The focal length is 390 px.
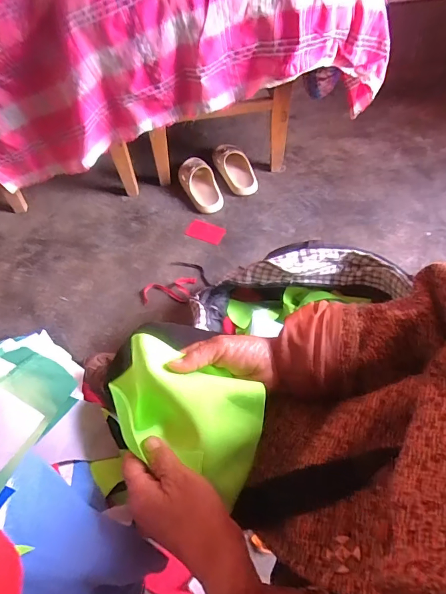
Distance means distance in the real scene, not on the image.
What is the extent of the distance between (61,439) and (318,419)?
9.39 inches

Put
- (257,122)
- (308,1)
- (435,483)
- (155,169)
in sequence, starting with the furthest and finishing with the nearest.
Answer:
(257,122) → (155,169) → (308,1) → (435,483)

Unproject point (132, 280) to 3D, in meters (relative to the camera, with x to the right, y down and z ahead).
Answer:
(-0.235, -0.044, 1.014)

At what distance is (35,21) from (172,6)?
280 millimetres

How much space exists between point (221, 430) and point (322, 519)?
10.4 cm

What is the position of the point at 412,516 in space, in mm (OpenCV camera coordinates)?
(100, 116, 217)

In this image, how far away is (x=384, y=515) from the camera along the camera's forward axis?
0.233 metres

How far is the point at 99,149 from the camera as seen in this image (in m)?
0.928

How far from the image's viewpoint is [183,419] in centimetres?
35.1

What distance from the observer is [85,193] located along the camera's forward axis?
46.03 inches

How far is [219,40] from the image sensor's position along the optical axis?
2.477 ft

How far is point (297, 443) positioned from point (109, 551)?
0.188m

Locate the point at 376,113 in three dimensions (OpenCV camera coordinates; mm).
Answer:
(495, -598, 1276)

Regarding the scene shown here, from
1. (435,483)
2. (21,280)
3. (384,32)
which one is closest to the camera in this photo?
(435,483)

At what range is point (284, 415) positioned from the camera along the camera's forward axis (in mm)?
410

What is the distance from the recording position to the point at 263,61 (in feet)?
2.597

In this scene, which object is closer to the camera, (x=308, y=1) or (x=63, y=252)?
(x=308, y=1)

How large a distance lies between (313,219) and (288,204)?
8.2 centimetres

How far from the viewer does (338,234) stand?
1.081 m

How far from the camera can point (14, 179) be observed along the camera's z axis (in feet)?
3.394

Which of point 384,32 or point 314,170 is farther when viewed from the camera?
point 314,170

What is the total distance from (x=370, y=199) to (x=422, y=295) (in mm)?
833

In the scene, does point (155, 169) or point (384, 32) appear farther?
point (155, 169)
